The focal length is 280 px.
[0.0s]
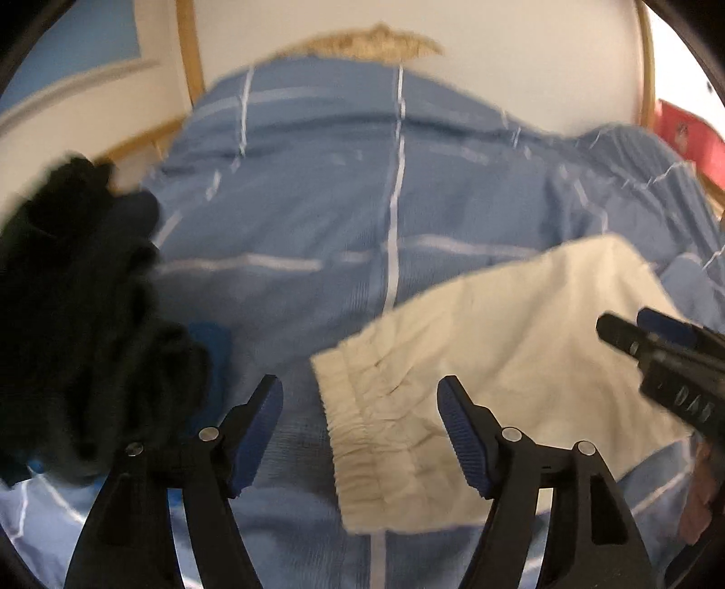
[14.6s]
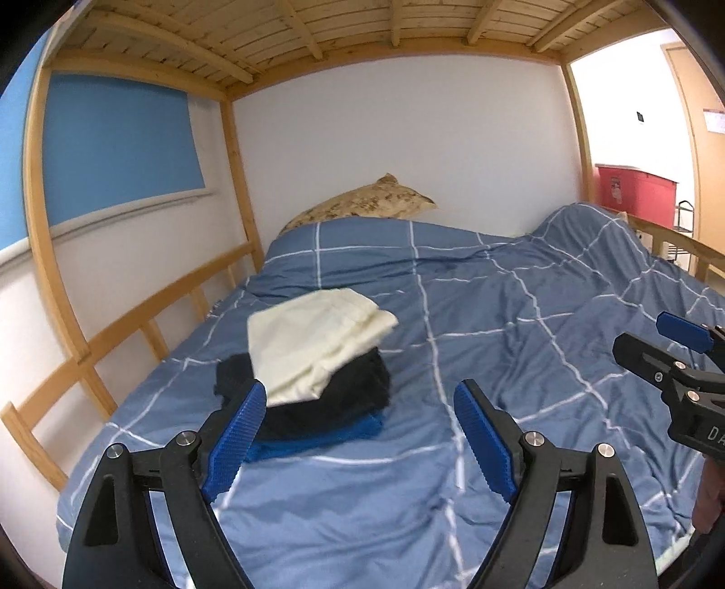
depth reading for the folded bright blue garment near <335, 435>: 40 cm
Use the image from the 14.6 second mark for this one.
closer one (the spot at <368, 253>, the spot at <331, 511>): The spot at <331, 511>
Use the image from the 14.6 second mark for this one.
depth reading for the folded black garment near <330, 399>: 34 cm
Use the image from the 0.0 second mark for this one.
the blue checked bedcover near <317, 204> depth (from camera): 30 cm
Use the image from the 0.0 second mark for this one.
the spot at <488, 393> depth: 14 cm
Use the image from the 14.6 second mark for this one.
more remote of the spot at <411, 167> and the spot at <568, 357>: The spot at <411, 167>
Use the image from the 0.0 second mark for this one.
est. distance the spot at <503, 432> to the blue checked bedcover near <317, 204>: 29 cm
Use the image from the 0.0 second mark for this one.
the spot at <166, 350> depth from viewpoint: 11 cm
